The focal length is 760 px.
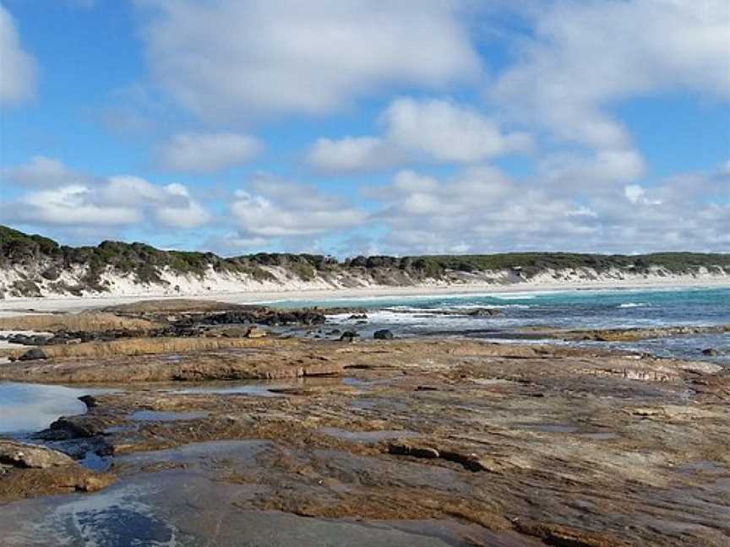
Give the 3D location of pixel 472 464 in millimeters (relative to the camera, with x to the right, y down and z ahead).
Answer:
(1540, 2735, 10898)

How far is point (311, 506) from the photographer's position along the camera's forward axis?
30.3 feet

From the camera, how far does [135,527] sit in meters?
8.54

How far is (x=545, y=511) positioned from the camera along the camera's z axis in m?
9.01

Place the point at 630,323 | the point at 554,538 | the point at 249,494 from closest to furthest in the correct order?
1. the point at 554,538
2. the point at 249,494
3. the point at 630,323

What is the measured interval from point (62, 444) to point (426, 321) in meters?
36.7

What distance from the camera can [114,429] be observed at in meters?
13.4

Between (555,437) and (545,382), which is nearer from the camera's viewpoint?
(555,437)

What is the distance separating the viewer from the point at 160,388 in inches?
744

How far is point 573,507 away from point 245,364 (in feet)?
43.7

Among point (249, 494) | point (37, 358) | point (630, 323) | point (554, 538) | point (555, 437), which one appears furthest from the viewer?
point (630, 323)

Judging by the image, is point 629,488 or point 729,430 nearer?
point 629,488

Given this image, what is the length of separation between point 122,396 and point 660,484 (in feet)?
37.5

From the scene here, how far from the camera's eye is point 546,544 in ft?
26.6

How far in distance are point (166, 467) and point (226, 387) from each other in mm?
8338

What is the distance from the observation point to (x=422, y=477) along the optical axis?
34.3ft

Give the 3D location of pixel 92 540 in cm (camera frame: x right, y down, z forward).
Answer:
(-290, 285, 812)

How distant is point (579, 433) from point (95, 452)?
315 inches

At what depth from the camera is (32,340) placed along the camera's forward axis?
3069 cm

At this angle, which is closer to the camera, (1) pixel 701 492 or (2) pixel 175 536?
(2) pixel 175 536

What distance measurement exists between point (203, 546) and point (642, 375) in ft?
52.6

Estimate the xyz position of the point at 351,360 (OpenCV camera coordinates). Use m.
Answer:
(-0.42, 2.59, 22.77)

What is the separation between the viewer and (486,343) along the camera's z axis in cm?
2728
